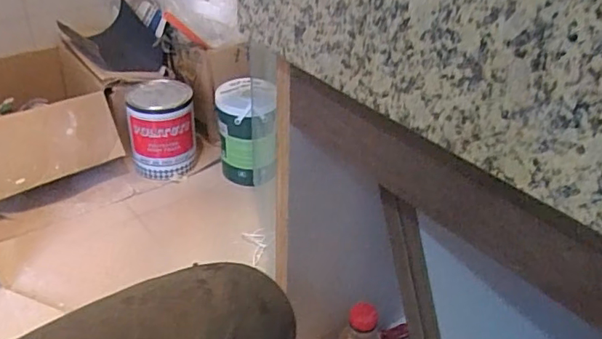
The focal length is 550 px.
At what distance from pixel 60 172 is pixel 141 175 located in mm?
189

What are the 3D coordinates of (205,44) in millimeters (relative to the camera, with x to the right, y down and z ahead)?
(-235, -308, 1338)

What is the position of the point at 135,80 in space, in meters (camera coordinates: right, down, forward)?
(-0.409, -0.220, 1.348)

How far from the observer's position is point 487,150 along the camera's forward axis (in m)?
0.275

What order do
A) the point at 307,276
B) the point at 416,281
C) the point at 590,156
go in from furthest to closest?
1. the point at 307,276
2. the point at 416,281
3. the point at 590,156

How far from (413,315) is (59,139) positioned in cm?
96.2

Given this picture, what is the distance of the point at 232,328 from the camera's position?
40.5 cm

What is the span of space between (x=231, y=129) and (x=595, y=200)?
42.11 inches

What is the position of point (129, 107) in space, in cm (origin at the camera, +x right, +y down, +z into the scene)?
(-39.7, -14.4, 126.3)

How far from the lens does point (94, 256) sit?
1.191 meters

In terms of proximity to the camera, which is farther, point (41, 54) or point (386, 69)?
point (41, 54)

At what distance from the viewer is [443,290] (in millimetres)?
547

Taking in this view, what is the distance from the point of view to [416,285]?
559 mm

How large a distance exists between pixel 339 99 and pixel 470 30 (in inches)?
5.78

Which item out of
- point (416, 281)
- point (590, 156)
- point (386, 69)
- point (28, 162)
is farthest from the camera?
point (28, 162)

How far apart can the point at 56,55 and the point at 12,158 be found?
360mm

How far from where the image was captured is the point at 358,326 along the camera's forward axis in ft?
1.909

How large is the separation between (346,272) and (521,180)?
448mm

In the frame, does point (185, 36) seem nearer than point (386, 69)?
No

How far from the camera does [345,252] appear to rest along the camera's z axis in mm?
680

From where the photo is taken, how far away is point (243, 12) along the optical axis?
1.330 ft

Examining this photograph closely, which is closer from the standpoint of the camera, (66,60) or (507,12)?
(507,12)

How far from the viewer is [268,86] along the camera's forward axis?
130.0 cm
